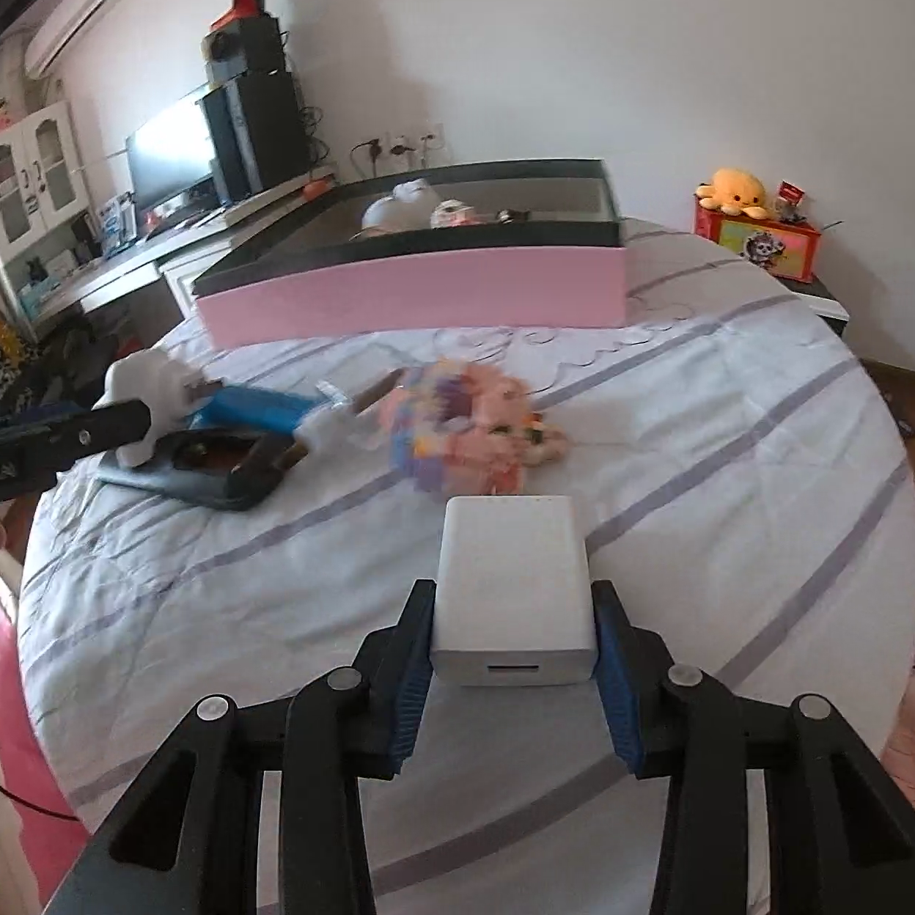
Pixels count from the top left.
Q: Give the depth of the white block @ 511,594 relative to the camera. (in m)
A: roughly 0.104 meters
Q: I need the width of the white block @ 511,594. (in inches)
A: roughly 1.4 inches
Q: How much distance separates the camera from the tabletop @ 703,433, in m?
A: roughly 0.164 meters
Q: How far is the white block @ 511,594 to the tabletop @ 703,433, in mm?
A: roughly 106 millimeters
